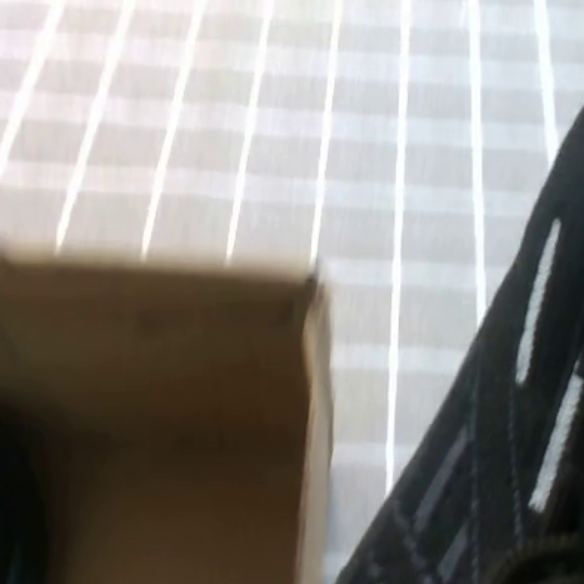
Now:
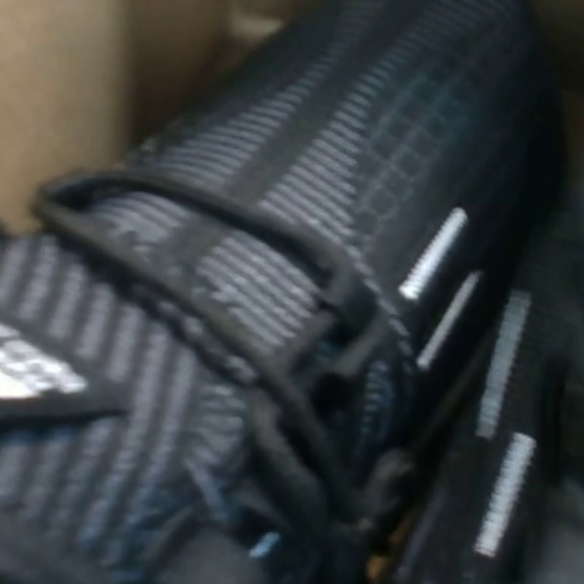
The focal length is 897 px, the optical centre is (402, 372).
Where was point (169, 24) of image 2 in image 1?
out of view
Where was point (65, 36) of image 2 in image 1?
out of view
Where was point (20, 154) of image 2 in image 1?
out of view
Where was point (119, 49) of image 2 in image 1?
out of view
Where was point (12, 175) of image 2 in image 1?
out of view
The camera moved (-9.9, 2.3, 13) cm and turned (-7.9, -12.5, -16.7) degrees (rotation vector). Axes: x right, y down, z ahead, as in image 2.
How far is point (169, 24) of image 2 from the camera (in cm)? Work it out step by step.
In image 1: out of view, so can't triangulate
Depth ≈ 21.8 cm
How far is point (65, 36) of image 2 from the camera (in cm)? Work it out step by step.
In image 1: out of view, so can't triangulate
Depth ≈ 18.6 cm
